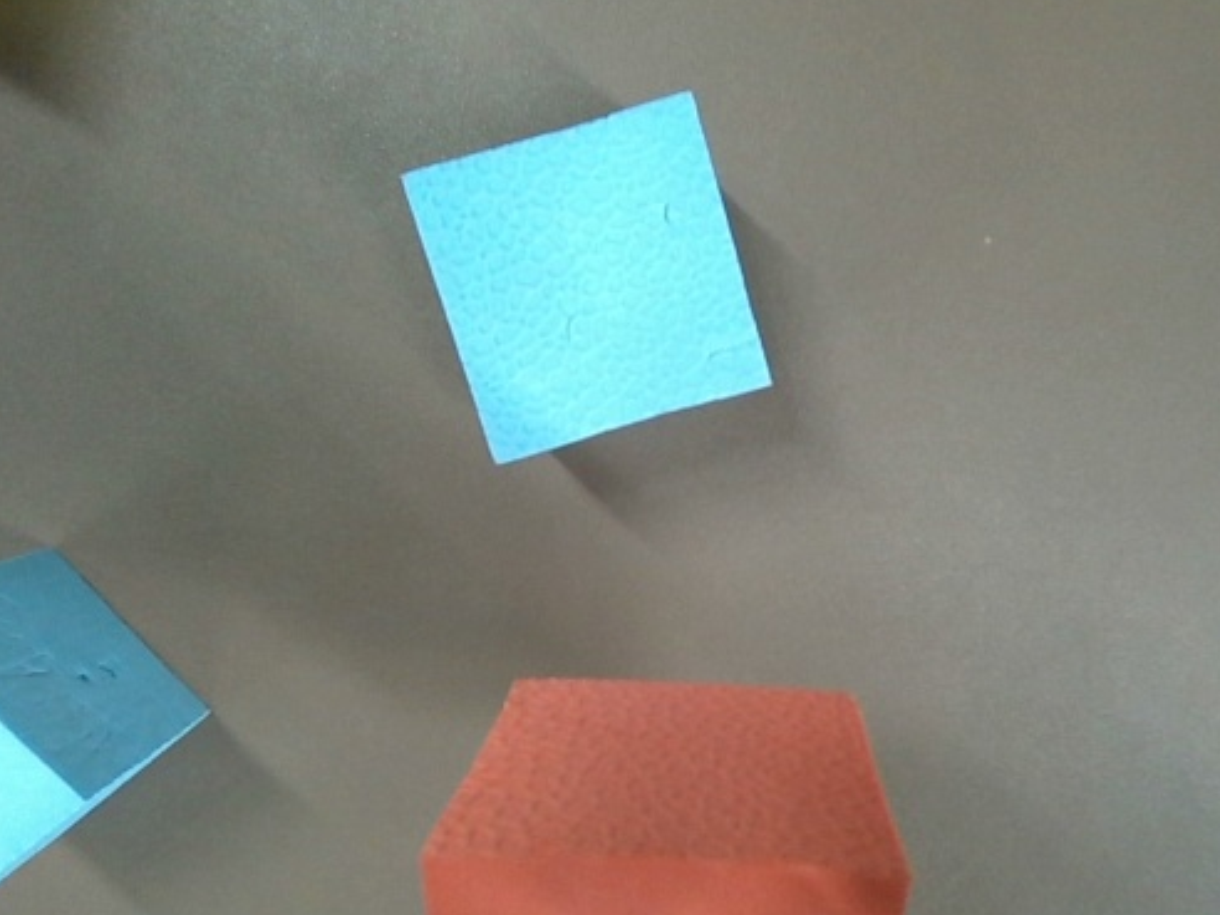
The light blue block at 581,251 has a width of 2.3 in.
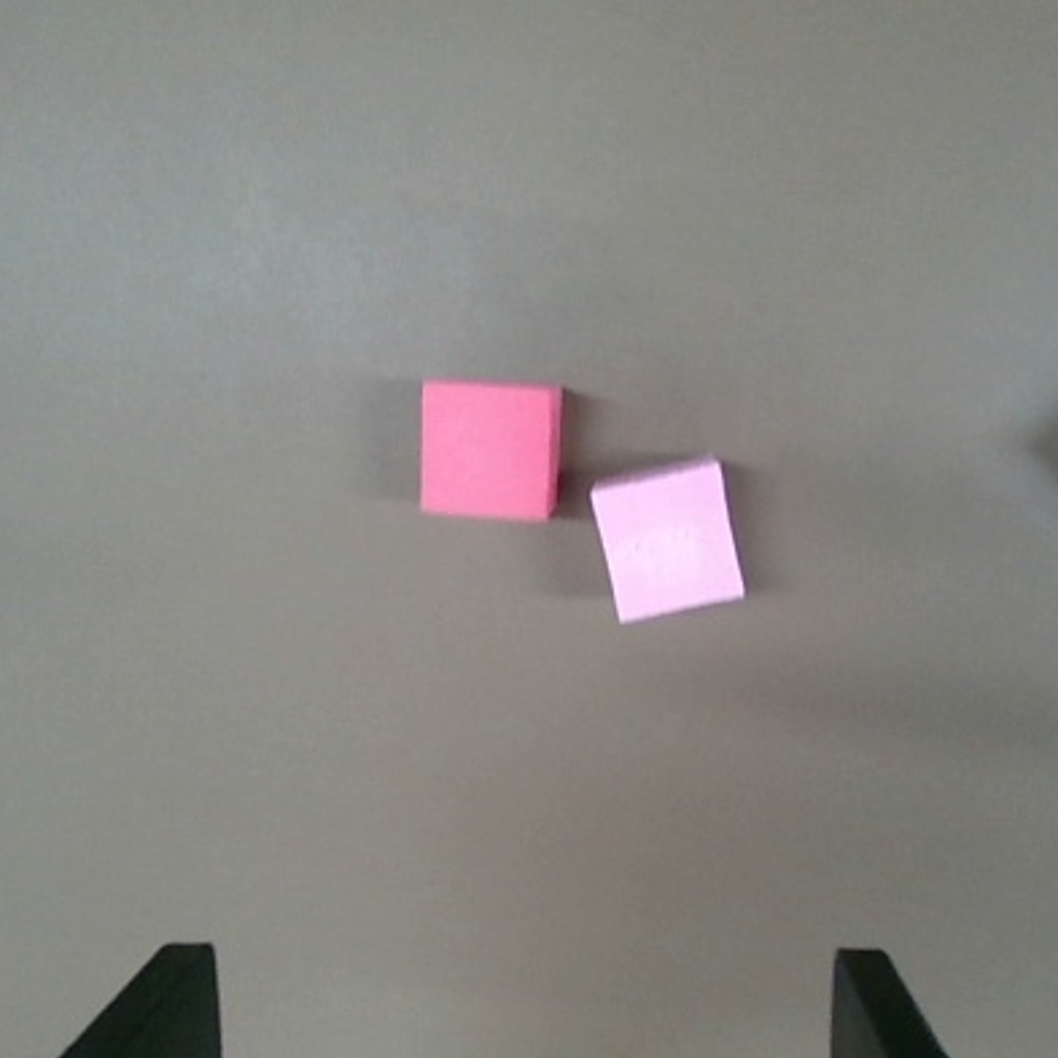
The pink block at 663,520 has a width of 2.3 in.
